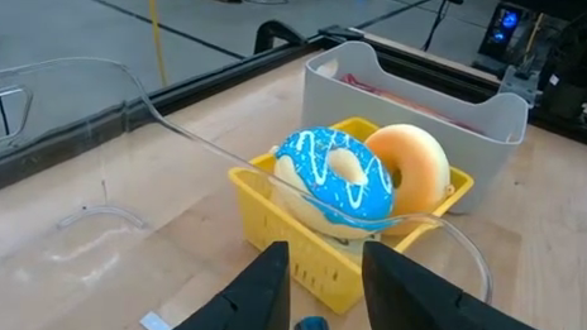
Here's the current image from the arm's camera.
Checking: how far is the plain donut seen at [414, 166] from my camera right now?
29.0 cm
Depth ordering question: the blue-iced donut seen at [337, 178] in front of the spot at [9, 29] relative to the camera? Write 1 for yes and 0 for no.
1
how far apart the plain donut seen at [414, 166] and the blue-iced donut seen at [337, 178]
7.2 cm
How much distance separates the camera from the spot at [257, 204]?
25.1 cm
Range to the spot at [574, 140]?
55.5 cm
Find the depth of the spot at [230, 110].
45.5 cm
